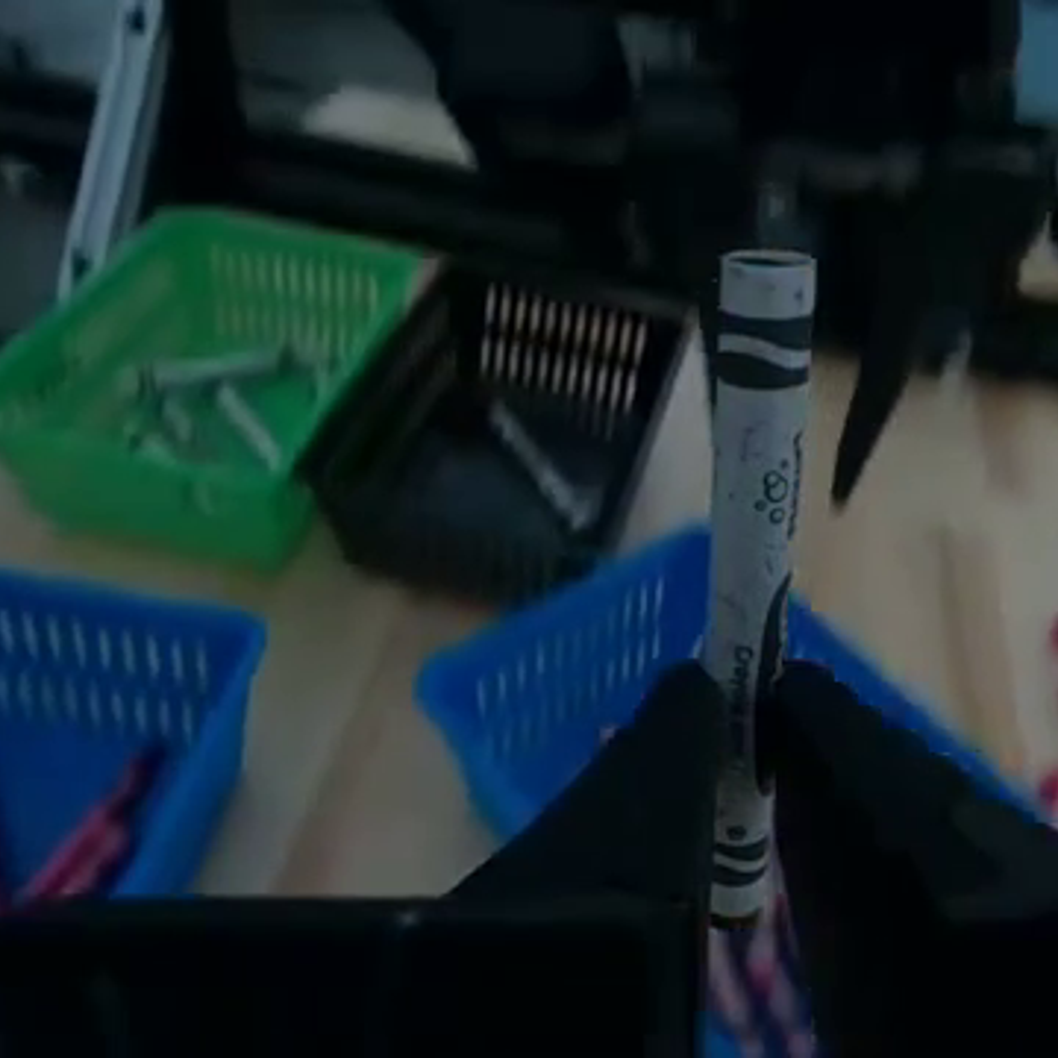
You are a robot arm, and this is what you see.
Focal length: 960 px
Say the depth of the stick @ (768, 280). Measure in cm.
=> 8.4
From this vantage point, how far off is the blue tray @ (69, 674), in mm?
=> 277
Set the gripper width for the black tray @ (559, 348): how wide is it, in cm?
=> 12.2
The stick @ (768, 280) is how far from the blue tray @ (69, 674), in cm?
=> 27.3
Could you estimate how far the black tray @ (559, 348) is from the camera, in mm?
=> 431
